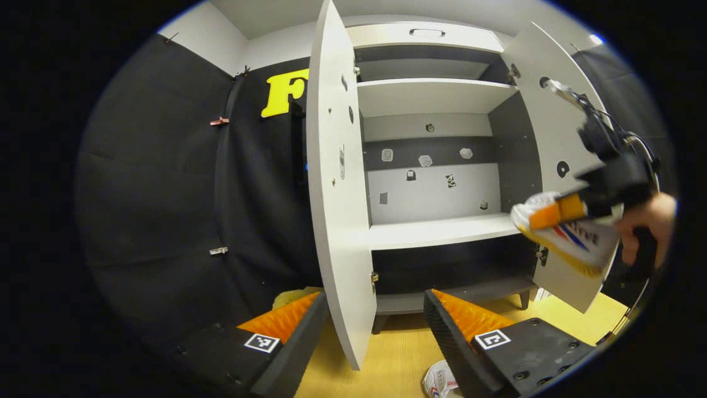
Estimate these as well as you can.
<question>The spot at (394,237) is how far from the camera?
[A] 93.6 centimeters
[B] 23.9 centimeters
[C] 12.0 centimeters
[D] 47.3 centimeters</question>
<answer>D</answer>
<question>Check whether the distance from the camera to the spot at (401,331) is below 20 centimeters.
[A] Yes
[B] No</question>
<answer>B</answer>
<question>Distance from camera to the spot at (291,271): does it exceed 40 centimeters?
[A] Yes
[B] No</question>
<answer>A</answer>
